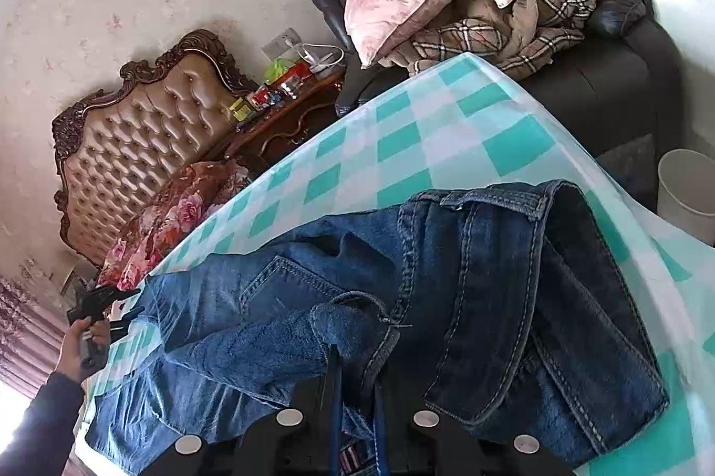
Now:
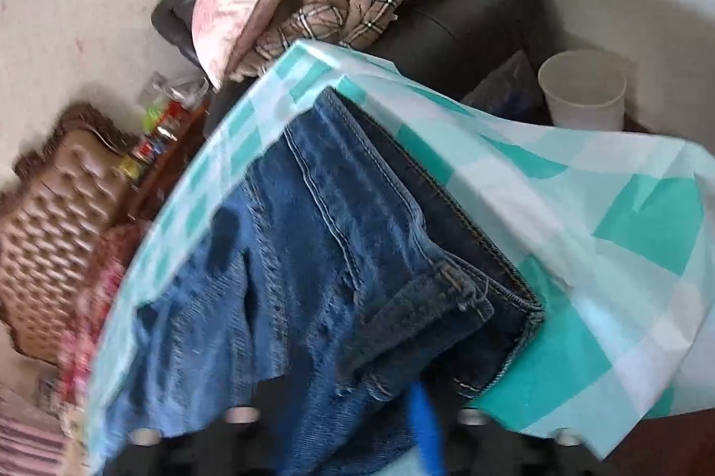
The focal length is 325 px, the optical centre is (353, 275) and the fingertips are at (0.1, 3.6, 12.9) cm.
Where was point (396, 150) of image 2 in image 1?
[587, 215]
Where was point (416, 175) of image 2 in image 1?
[599, 247]
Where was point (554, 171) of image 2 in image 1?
[683, 276]
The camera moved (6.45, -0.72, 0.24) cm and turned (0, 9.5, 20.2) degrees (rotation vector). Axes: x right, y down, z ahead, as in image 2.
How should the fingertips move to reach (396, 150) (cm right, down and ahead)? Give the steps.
Match in image 1: (587, 215)
Lens distortion: too large to triangulate
Depth by eye ≈ 15.5 cm
Right of the camera ≈ 2.2 cm
Down from the camera ≈ -6.4 cm
From the fingertips = (right, down, depth) − fingertips = (2.2, -6.4, 15.5) − (0.1, 3.6, 12.9) = (2.1, -10.0, 2.6) cm
Is that point where the fingertips would close? no
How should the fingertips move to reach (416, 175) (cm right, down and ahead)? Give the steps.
Match in image 1: (599, 247)
Lens distortion: too large to triangulate
Depth by eye ≈ 14.7 cm
Right of the camera ≈ 3.0 cm
Down from the camera ≈ -4.8 cm
From the fingertips = (right, down, depth) − fingertips = (3.0, -4.8, 14.7) − (0.1, 3.6, 12.9) = (2.9, -8.4, 1.8) cm
Is that point where the fingertips would close? no
